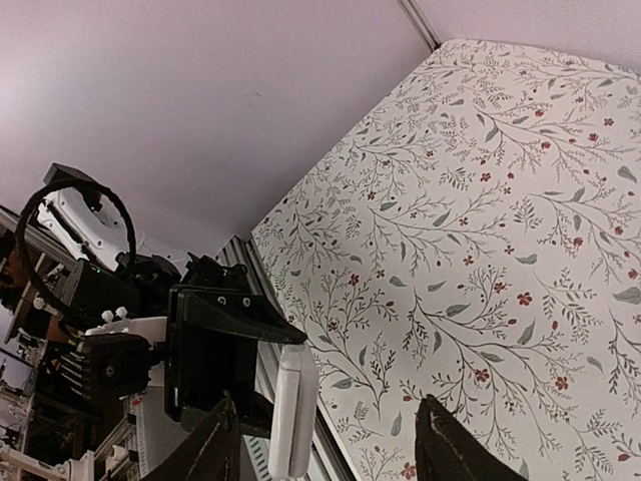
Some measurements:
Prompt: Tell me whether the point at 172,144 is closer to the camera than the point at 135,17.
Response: No.

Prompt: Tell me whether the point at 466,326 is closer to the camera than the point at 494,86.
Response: Yes.

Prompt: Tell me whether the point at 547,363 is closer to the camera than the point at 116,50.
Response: Yes.

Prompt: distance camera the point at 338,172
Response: Close to 702 mm.

